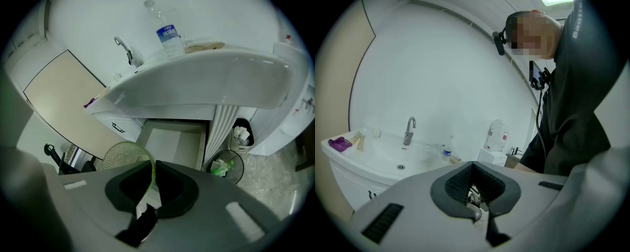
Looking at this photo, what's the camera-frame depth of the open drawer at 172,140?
around 29.7 cm
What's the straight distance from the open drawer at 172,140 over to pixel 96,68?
around 116.6 cm
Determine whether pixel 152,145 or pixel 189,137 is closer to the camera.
pixel 189,137
